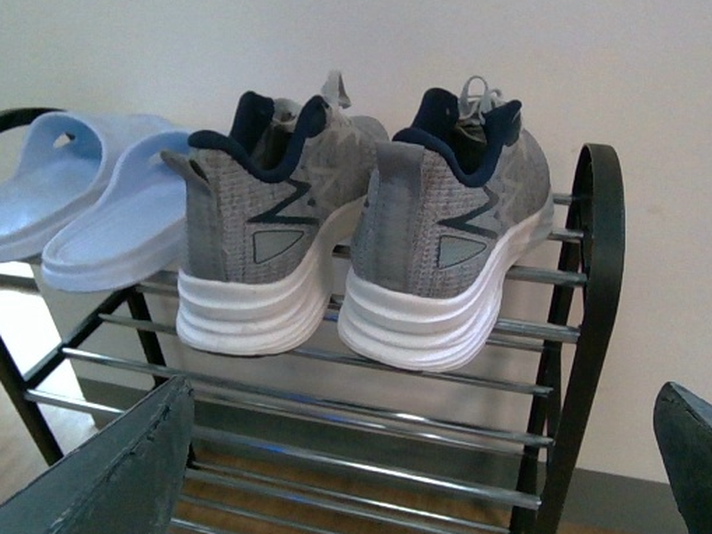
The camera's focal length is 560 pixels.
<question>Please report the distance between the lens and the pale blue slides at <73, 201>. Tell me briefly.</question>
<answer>About 0.412m.</answer>
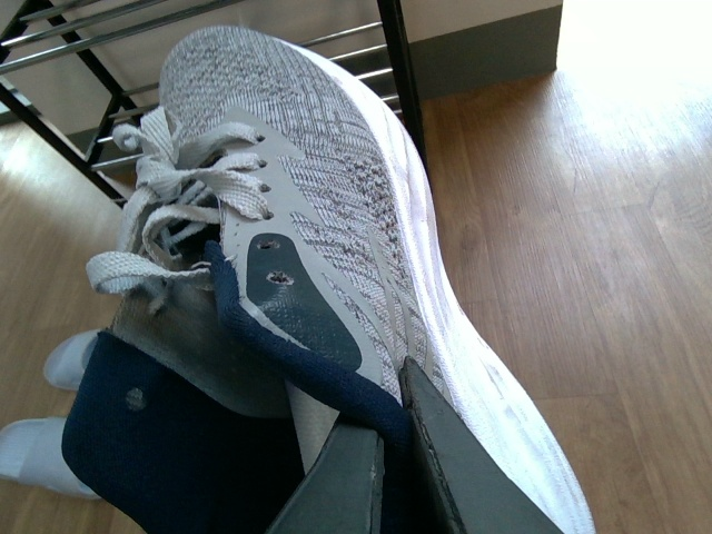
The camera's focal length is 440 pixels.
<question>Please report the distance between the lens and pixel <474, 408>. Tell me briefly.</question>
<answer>About 0.128m.</answer>
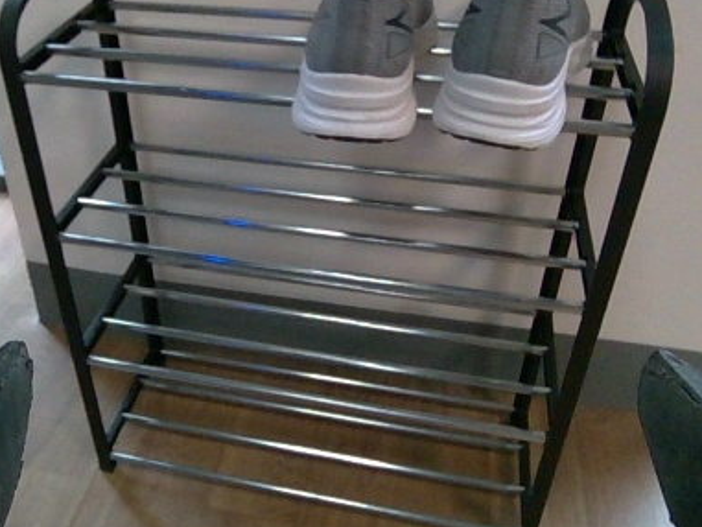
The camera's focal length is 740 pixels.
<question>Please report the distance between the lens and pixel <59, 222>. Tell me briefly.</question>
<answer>About 0.638m.</answer>
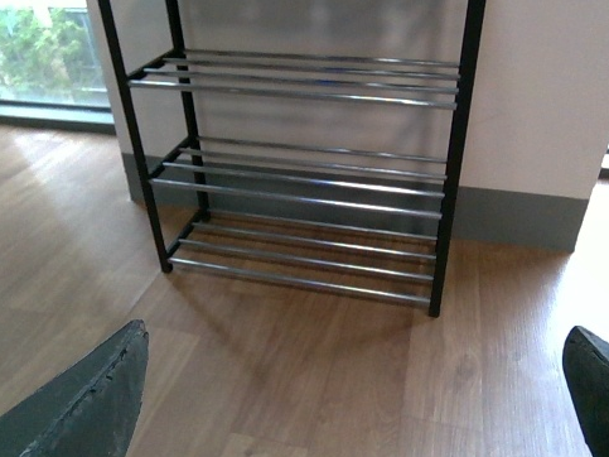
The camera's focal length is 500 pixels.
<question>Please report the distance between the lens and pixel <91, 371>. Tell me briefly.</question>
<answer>About 0.082m.</answer>
